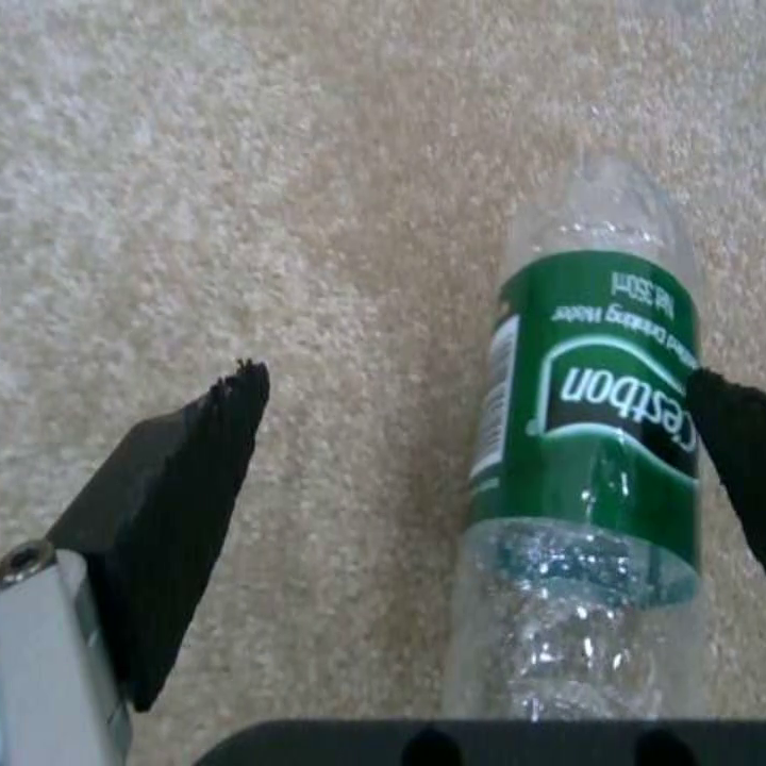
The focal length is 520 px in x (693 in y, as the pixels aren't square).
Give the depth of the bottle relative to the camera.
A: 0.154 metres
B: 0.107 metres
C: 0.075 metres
B
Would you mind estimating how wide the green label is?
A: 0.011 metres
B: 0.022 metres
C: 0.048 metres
C
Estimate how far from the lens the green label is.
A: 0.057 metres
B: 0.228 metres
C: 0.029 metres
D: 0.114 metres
D
